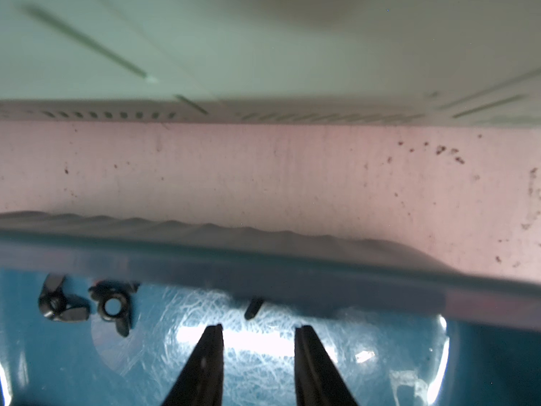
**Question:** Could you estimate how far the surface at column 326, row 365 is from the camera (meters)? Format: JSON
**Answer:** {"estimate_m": 0.072}

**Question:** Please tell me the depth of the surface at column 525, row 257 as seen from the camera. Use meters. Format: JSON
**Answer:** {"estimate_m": 0.098}

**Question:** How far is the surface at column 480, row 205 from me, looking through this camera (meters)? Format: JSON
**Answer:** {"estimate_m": 0.097}

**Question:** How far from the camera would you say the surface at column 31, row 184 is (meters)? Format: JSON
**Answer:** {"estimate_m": 0.113}

